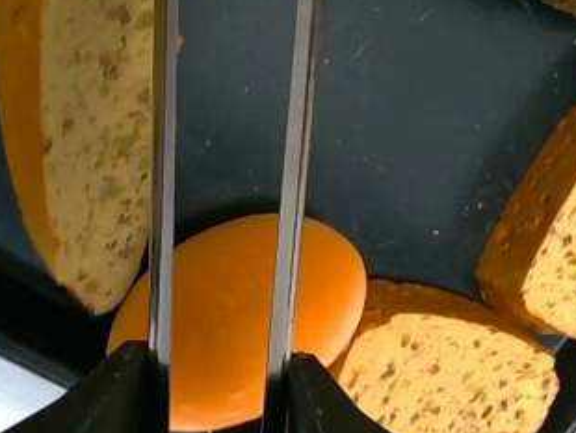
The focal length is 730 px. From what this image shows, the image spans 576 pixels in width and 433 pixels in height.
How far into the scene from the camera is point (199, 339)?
0.203 meters

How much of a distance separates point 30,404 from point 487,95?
0.628 feet

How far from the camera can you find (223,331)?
204 millimetres

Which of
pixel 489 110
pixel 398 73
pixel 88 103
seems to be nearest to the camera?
pixel 88 103

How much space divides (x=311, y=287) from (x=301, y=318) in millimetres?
10

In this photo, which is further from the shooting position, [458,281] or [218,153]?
[458,281]

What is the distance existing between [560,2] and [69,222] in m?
0.163

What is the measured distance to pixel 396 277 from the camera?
277 millimetres

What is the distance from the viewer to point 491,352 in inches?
10.84

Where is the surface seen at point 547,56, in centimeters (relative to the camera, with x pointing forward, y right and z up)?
(27.7, 9.4, 5.8)

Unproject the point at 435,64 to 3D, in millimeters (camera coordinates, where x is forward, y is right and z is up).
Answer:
(257, 50, 51)

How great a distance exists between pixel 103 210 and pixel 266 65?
0.237ft

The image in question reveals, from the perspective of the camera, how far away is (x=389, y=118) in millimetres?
256

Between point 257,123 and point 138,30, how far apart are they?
62mm

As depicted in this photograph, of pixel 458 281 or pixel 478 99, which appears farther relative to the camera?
pixel 458 281

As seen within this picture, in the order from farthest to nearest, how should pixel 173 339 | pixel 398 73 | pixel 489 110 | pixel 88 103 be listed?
pixel 489 110, pixel 398 73, pixel 173 339, pixel 88 103

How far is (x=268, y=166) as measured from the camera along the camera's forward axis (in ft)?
0.790

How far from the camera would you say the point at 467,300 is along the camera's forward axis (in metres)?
0.285

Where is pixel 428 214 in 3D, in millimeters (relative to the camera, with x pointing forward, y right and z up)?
(275, 52, 0)

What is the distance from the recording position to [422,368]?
265 millimetres

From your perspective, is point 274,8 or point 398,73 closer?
point 274,8

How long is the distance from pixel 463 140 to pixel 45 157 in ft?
0.513

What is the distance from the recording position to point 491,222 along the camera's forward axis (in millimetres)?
289
